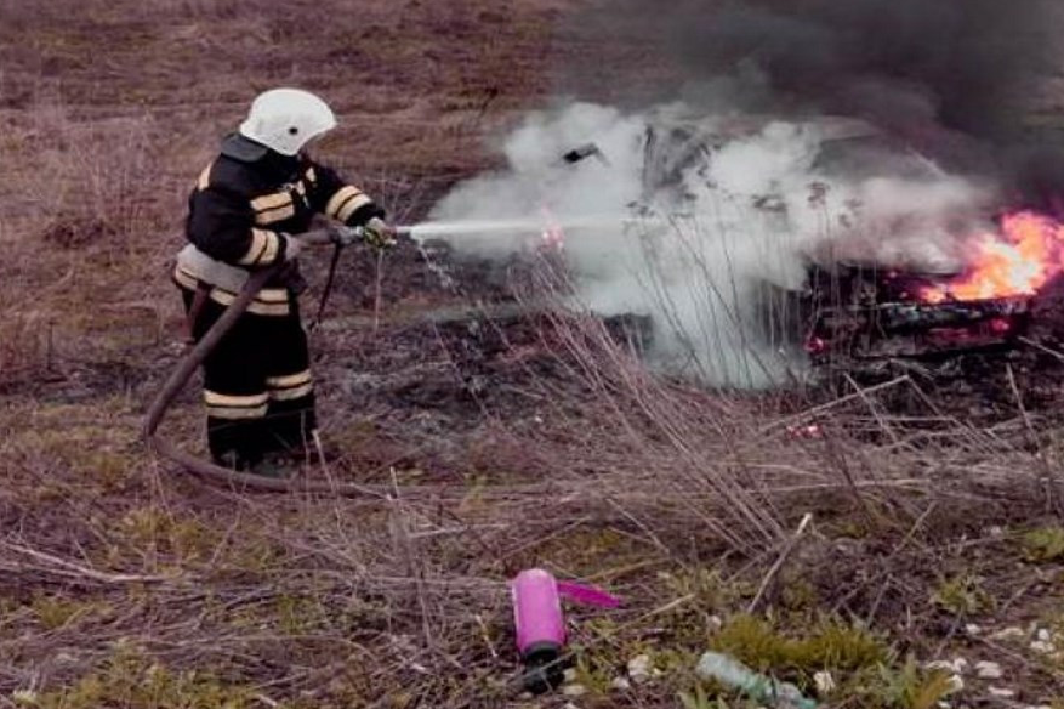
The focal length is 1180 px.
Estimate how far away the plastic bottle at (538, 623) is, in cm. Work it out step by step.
Opposite edges: (532, 568), (548, 689)
Real size ≈ 36.1 cm
Apparent size = √((548 − 532)² + (689 − 568)²) = 122 px
Distance from the camera = focal length × real size / apparent size = 1180 × 36.1 / 122 = 349.2 cm
